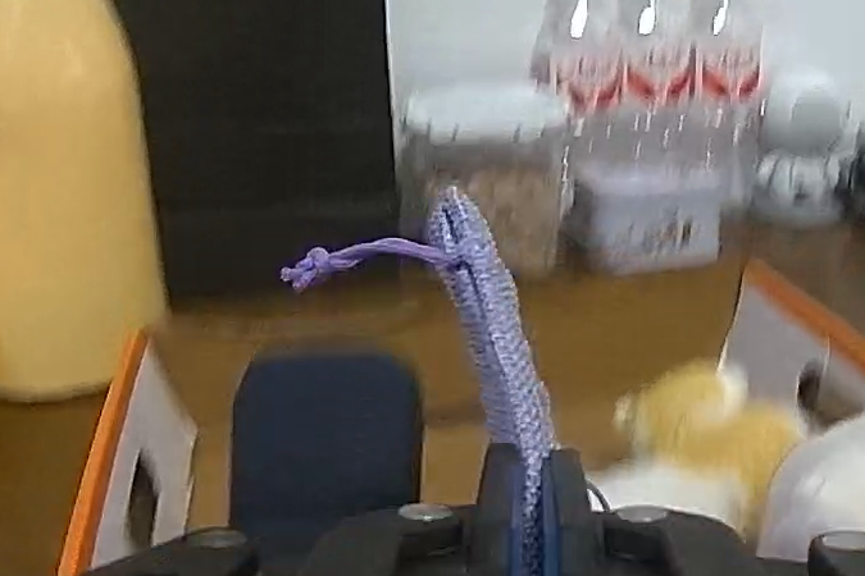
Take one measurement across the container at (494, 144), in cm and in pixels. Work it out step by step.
True span ≈ 11.6 cm
Edges: (404, 178), (568, 178)
Apparent span = 568 - 404 = 164 px
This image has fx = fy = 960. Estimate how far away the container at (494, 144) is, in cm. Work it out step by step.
Depth = focal length × true span / apparent span = 960 × 11.6 / 164 = 67.9 cm
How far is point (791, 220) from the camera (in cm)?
81.2
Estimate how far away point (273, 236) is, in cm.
65.7
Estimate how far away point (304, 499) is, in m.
0.321
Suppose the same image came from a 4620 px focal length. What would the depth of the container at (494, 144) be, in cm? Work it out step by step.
Depth = focal length × true span / apparent span = 4620 × 11.6 / 164 = 326.8 cm
